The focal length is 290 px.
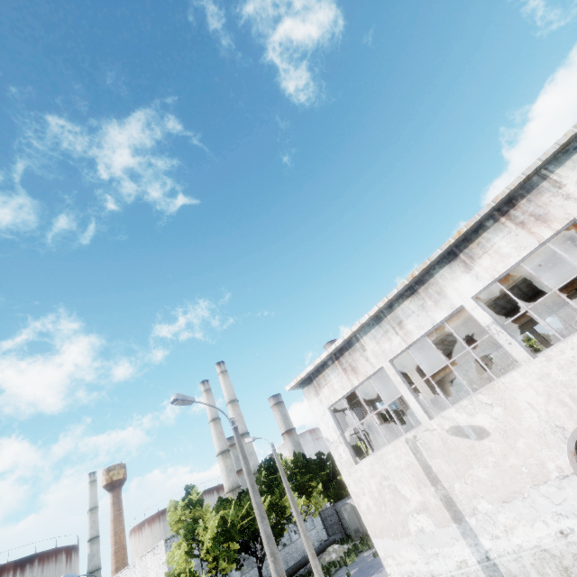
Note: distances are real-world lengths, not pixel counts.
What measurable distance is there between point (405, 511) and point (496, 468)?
12.9 ft

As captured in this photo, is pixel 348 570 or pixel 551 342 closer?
pixel 348 570

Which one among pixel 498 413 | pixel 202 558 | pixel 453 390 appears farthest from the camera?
pixel 453 390

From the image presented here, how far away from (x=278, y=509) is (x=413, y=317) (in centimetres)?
2257

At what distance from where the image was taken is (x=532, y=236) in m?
9.62

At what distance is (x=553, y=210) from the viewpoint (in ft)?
30.7

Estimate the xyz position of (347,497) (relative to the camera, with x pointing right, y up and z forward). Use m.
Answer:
(7.59, -26.84, 37.09)

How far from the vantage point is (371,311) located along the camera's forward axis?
12.9 m

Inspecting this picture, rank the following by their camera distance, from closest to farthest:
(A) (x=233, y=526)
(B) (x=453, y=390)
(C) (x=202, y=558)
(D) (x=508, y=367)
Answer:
(C) (x=202, y=558)
(A) (x=233, y=526)
(B) (x=453, y=390)
(D) (x=508, y=367)

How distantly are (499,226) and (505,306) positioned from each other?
16.0m

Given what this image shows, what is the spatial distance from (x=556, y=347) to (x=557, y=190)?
5023 millimetres

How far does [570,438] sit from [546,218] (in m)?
6.60

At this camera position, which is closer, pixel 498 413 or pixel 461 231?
pixel 498 413

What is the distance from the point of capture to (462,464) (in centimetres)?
1001

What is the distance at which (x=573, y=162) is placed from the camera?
9.16 m

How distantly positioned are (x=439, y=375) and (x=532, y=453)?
55.9ft

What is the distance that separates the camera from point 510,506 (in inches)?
353

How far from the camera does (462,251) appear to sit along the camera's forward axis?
36.2ft

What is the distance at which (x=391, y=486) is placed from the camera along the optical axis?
37.9ft

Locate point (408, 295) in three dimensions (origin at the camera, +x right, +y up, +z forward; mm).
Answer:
(5107, -287, 12242)

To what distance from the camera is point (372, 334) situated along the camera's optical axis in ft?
43.1

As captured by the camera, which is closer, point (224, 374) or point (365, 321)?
point (365, 321)

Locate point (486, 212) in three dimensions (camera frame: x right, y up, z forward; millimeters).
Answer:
(7058, 2717, 10289)
